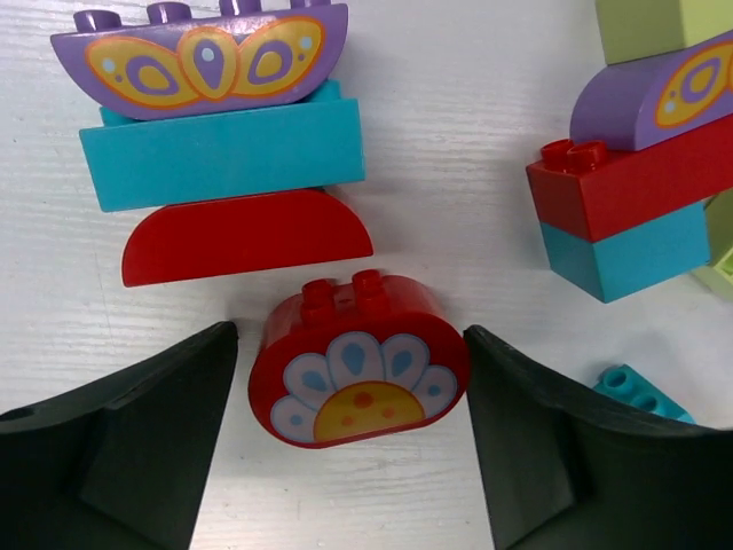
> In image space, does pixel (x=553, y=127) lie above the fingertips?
Yes.
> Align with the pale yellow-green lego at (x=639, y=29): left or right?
Right.
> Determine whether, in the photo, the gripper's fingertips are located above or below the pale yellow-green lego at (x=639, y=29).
Below.
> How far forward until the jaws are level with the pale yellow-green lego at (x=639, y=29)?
About 1.6 in.
